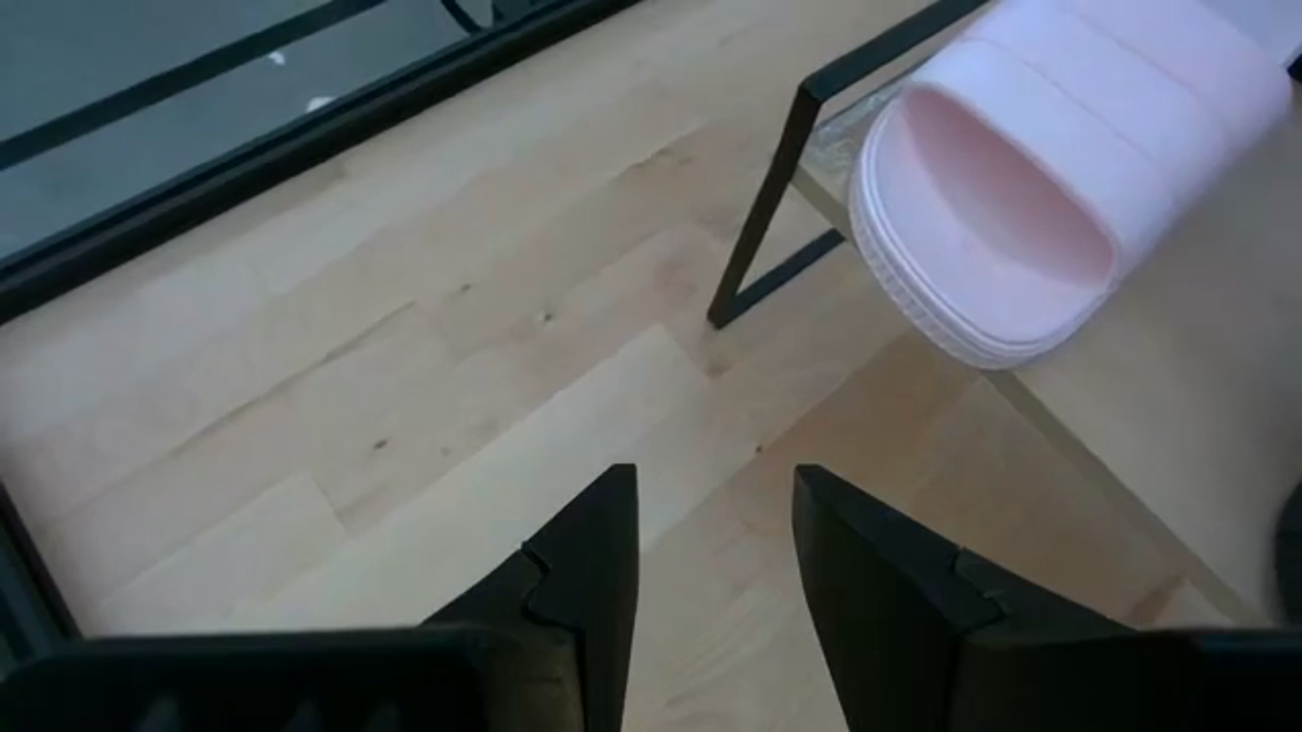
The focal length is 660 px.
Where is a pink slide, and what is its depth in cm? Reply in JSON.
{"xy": [1064, 129], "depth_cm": 19.8}
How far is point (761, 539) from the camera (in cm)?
34.0
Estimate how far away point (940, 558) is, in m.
0.07
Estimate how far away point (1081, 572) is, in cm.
35.1
